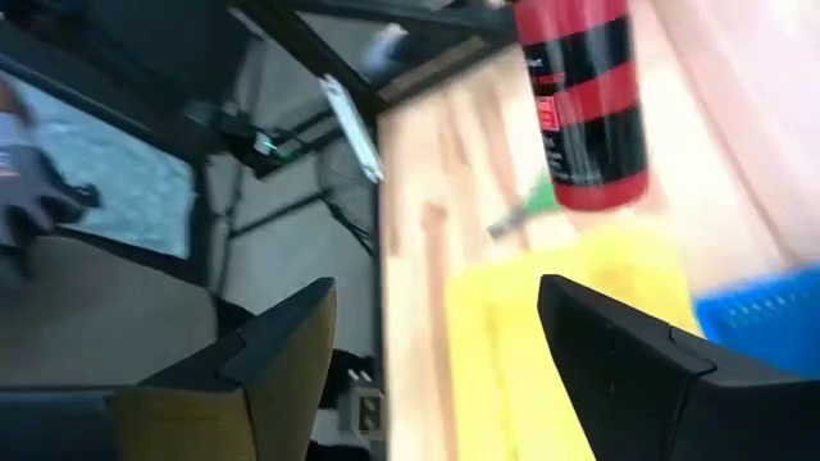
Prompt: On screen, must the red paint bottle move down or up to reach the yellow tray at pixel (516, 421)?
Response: down

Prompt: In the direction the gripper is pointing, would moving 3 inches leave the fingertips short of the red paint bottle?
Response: no

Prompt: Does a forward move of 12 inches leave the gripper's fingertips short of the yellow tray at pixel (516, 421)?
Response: no

